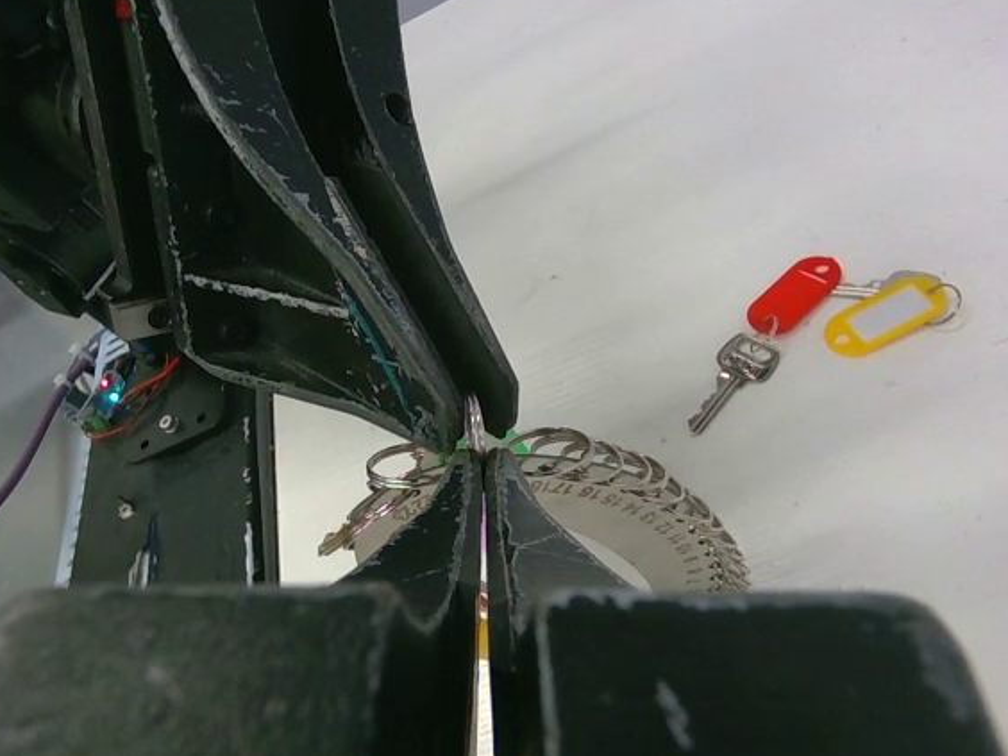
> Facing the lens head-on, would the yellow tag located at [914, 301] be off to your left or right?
Left
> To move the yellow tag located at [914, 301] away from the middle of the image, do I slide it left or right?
Right
